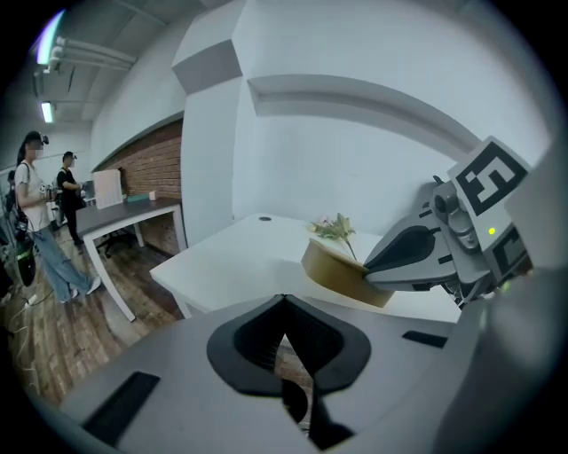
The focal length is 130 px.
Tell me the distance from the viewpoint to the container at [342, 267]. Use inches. about 5.9 inches
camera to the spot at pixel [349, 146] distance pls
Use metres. about 0.607 metres
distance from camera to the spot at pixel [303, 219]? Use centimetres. about 79.5 centimetres
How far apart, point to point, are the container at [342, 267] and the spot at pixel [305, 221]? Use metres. about 0.655 metres
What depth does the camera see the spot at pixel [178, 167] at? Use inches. about 35.9 inches
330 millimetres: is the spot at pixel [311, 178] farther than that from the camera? yes
